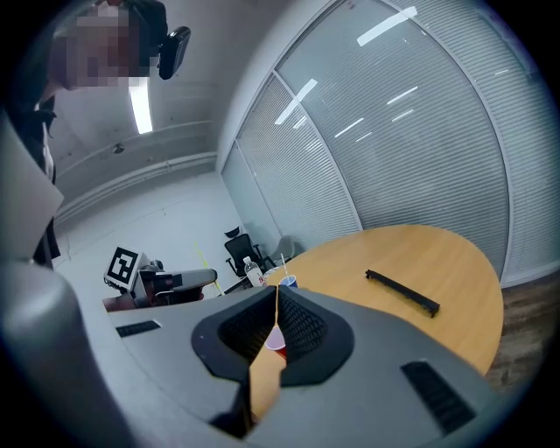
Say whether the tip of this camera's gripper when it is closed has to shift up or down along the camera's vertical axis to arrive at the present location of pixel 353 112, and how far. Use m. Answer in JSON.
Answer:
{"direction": "up", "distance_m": 0.776}

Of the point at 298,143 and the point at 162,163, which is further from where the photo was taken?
the point at 162,163

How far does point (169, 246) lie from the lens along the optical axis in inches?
83.02

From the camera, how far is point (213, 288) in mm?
2380

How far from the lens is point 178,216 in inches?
89.64

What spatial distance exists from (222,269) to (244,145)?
7.634ft

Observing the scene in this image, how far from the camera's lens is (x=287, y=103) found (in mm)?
961

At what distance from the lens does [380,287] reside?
335mm

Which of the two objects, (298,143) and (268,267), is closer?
(298,143)

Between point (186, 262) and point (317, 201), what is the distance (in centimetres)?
260.3

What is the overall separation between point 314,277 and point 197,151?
3310mm

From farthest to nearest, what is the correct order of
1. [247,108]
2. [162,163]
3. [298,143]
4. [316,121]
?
[162,163] → [247,108] → [298,143] → [316,121]

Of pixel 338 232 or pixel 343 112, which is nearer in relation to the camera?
pixel 343 112

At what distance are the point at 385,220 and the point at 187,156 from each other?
3074mm

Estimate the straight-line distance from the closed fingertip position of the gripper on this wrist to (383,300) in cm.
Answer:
38.9

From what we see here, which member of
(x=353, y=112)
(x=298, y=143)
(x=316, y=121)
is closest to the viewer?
(x=353, y=112)

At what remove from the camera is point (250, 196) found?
207.3cm

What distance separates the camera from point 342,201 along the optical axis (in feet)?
3.296

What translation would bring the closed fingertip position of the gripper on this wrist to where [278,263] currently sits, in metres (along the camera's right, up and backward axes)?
(-0.009, -0.517, -1.650)

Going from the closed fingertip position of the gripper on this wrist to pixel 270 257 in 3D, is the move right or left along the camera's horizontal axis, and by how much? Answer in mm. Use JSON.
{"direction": "left", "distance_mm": 119}

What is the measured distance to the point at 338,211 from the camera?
1.067 meters

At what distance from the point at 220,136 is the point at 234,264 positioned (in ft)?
8.431

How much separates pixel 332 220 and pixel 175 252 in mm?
2776

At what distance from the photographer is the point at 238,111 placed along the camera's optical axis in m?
1.467

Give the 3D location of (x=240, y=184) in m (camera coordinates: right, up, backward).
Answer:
(-0.686, 0.660, -2.186)

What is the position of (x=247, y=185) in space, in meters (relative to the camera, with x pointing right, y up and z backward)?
(-0.519, 0.591, -2.022)

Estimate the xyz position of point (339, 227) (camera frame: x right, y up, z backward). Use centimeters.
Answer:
(52.9, -5.1, -111.9)
